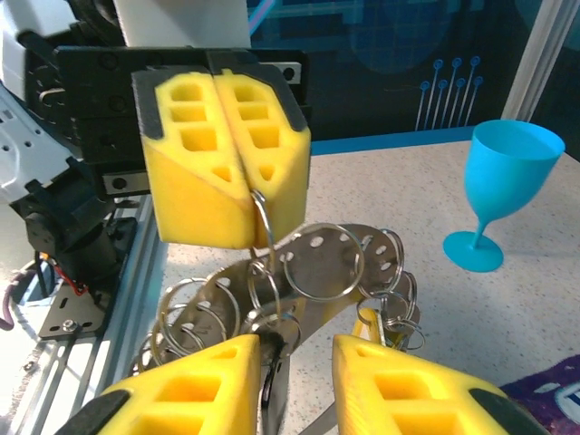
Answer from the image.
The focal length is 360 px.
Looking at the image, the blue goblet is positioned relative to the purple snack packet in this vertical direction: up.
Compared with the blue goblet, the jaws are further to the left in the image.
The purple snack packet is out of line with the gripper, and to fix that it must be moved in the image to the left.
